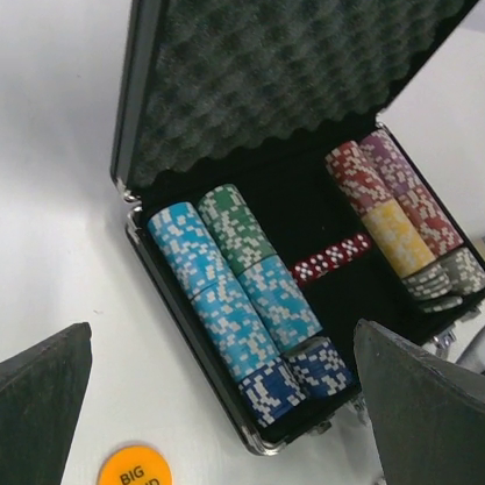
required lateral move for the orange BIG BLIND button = left
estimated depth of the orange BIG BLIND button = 0.302 m
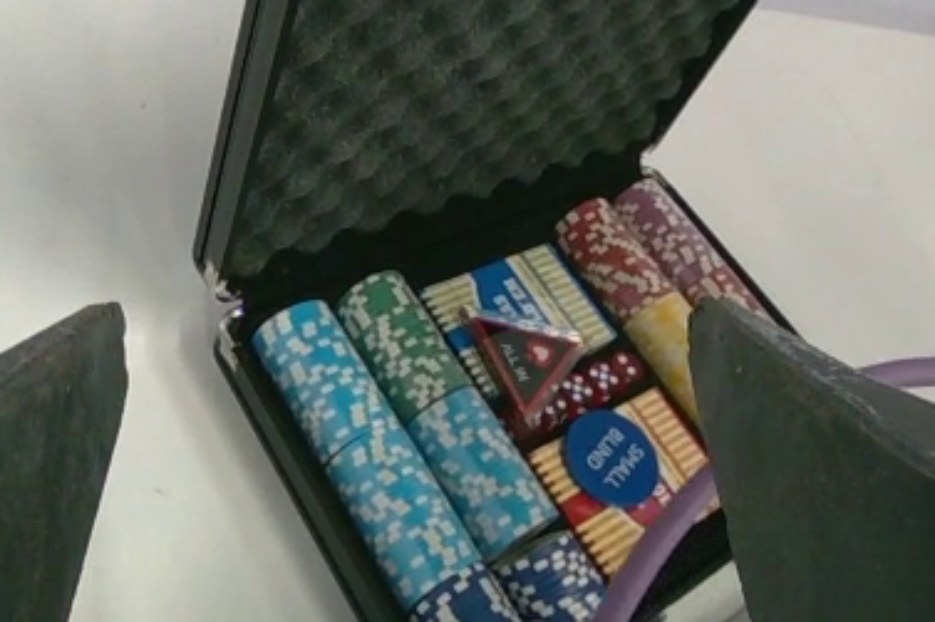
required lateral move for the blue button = right
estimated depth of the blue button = 0.454 m
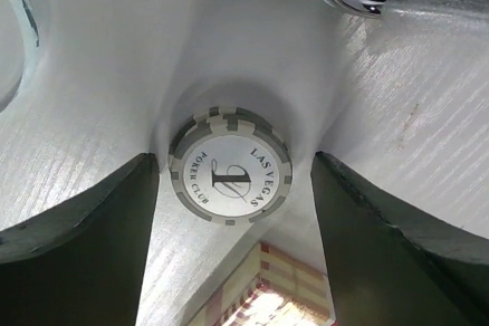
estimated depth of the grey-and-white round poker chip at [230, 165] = 0.144 m
